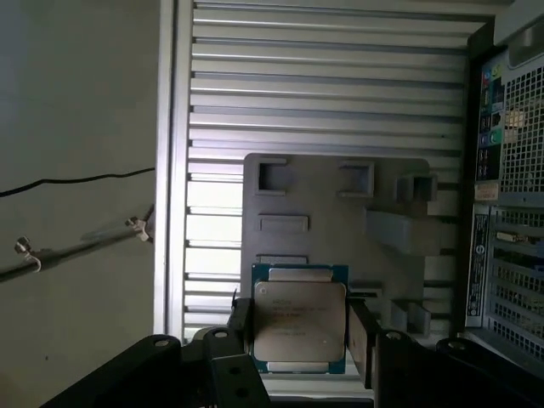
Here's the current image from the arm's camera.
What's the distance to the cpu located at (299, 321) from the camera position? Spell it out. sixteen centimetres
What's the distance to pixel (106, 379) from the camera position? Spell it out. nine centimetres
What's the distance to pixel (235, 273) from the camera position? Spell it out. forty centimetres
